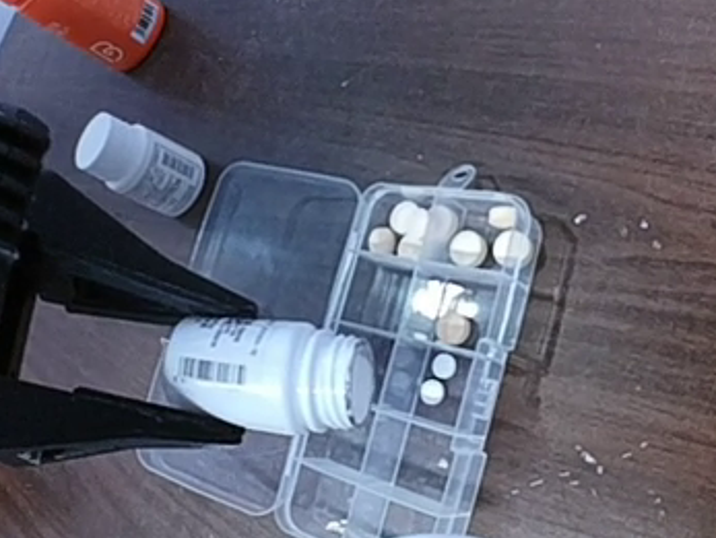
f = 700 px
**Question:** What's the depth to the surface at (508, 5)? No need to be exact. Tell me briefly.
**Answer:** The camera depth at the surface at (508, 5) is 26 centimetres.

**Question:** How far away from the viewer does the surface at (120, 413) sit? No need to be exact. Use a full sentence.
**Answer:** The camera sees the surface at (120, 413) at a depth of 18 centimetres.

**Question:** The surface at (679, 312) and the surface at (622, 29): which one is nearer to the camera? Use a full sentence.
**Answer:** For the surface at (679, 312) versus the surface at (622, 29), closer to the camera is the surface at (679, 312).

**Question:** Is the surface at (91, 384) nearer than 50 centimetres to the camera or not? True or false?
**Answer:** True.

**Question:** Depth check: is the surface at (126, 532) in front of the surface at (659, 275) from the camera's point of view? True or false?
**Answer:** False.

**Question:** What's the spatial distance between the surface at (508, 5) and the surface at (91, 384)? No need to be exact. Use a full sentence.
**Answer:** The distance of the surface at (508, 5) from the surface at (91, 384) is about 28 centimetres.

